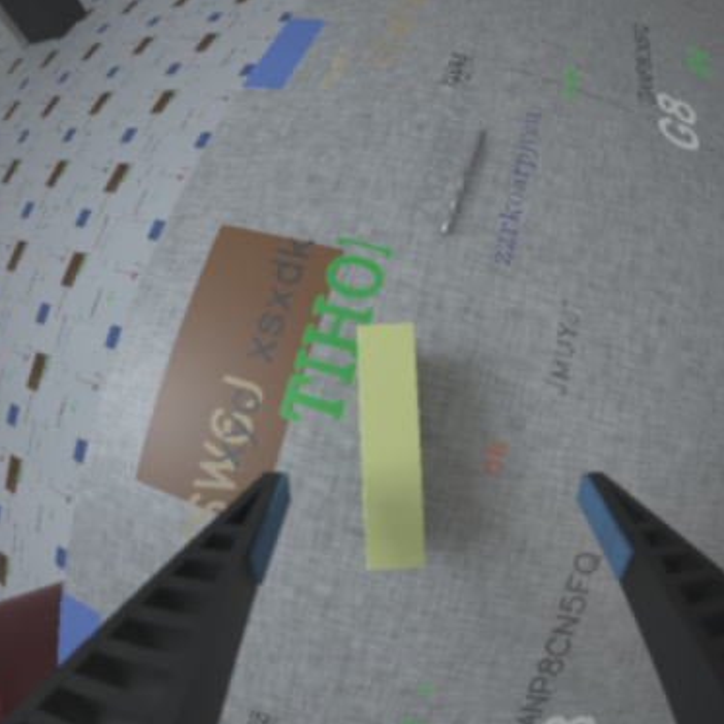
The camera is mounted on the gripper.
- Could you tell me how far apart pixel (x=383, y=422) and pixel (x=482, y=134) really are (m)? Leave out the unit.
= 0.171
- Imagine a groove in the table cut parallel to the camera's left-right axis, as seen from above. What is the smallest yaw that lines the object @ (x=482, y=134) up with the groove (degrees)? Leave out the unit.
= 70
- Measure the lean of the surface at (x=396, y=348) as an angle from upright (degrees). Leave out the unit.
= 90
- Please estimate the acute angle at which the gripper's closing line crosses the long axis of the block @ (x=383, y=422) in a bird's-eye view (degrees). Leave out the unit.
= 87
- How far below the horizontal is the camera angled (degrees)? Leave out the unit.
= 78
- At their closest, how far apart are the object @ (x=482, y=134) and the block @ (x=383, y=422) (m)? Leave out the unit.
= 0.062
